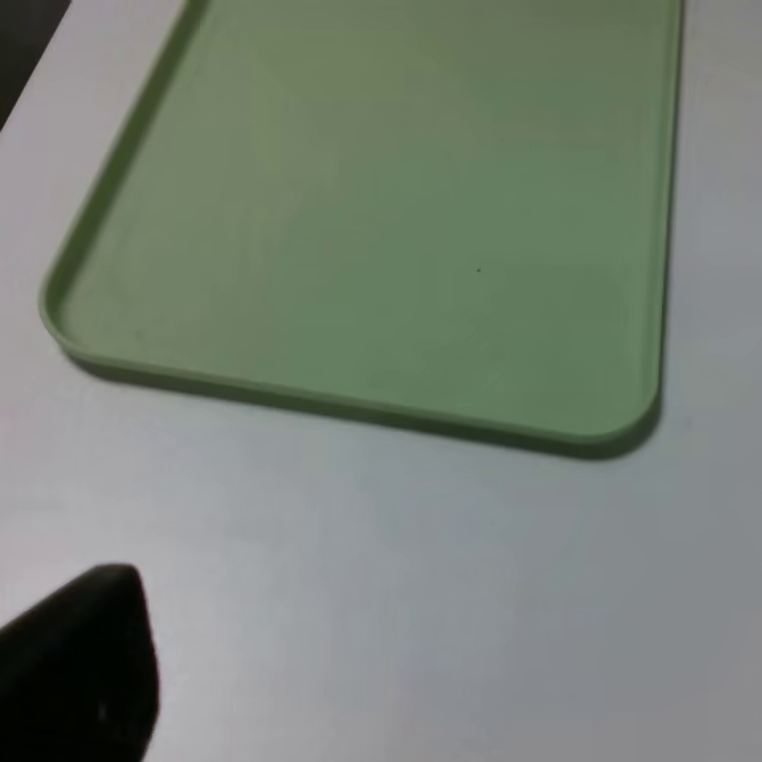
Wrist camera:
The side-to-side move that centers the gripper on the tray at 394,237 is 0.057 m to the left.
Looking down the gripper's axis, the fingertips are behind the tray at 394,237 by 0.344 m.
